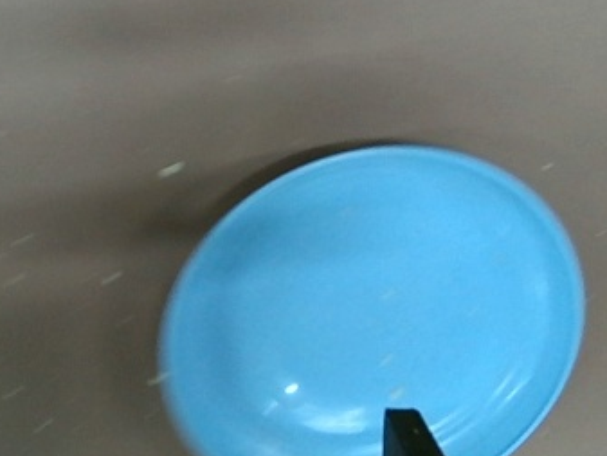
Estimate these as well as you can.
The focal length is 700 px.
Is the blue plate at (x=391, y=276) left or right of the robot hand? right
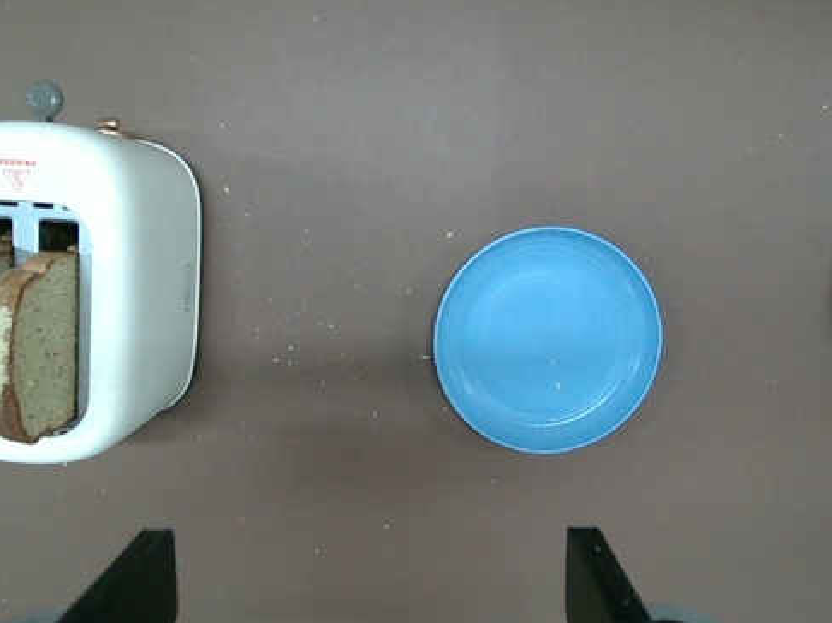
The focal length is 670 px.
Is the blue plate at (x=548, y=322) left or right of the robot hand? right
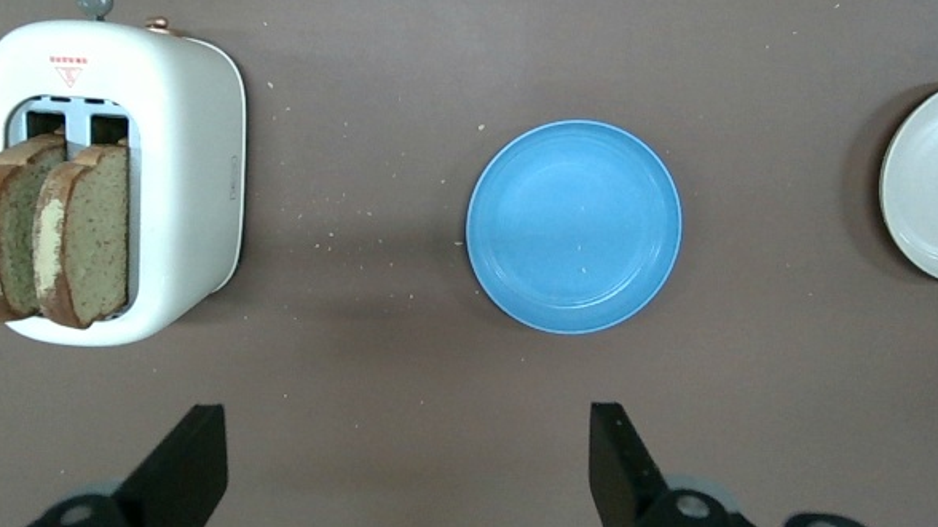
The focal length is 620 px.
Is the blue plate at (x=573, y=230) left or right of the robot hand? right
